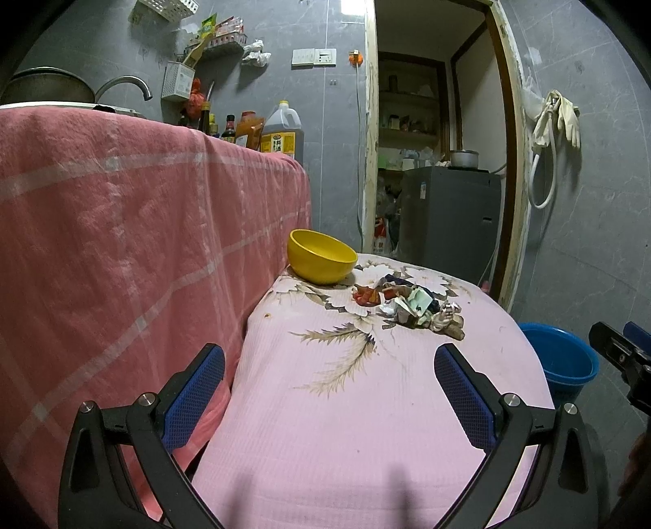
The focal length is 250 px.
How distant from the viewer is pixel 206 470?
5.24 inches

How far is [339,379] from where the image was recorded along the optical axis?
247 mm

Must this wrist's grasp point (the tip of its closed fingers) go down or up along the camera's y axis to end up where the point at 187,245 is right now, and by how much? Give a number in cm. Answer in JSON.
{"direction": "up", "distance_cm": 6.0}

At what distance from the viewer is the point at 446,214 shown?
121.9cm

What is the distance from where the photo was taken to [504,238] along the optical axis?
974mm

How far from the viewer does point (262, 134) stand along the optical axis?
2.291ft

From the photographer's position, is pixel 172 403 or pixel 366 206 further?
pixel 366 206

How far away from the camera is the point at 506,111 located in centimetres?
78.1

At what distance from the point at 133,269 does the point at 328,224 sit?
0.824m

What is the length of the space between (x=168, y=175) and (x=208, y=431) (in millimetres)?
216

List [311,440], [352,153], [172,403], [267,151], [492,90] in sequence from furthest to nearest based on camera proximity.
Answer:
[492,90] > [352,153] > [267,151] > [311,440] > [172,403]

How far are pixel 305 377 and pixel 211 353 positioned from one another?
0.171m

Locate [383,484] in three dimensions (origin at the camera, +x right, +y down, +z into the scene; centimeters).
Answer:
(4.3, 15.7, 13.3)

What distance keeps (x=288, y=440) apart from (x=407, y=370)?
153 millimetres

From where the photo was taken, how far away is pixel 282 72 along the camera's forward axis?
28.71 inches

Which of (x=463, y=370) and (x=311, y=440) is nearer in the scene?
(x=463, y=370)

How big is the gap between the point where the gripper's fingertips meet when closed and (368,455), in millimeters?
119

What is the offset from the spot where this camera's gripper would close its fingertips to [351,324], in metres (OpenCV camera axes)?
(0.034, 0.035, 0.208)

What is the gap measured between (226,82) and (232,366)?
1.062 meters

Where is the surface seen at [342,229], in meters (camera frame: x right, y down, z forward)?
(0.060, -0.168, 0.925)

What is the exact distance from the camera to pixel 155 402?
0.200 ft

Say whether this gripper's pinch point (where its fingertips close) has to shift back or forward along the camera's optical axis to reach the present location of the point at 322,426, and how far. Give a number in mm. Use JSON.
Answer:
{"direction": "forward", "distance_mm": 59}

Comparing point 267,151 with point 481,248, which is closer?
point 267,151

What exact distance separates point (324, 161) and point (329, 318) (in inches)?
27.03

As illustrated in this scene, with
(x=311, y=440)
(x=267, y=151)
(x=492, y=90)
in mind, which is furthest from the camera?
(x=492, y=90)

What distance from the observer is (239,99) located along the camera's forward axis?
30.45 inches

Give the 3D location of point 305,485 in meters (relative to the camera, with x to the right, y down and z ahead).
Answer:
(-0.015, 0.155, 0.135)
